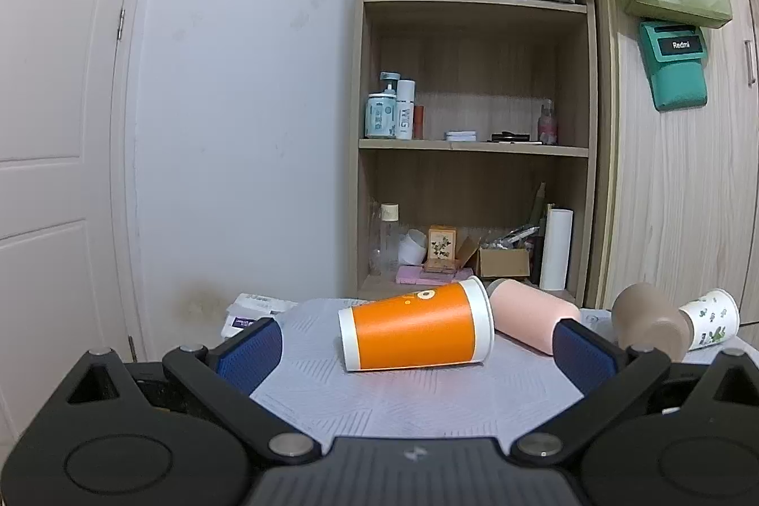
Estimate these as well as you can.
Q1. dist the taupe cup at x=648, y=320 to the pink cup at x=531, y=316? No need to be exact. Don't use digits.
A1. one hundred twenty-five millimetres

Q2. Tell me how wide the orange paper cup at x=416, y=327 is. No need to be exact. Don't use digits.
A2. seventy millimetres

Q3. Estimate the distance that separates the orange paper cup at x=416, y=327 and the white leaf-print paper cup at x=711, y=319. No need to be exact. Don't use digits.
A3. three hundred forty-one millimetres

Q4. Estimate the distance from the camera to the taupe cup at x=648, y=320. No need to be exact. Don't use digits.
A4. three hundred fifty-three millimetres

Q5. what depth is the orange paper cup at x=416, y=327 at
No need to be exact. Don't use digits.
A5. three hundred sixty-seven millimetres

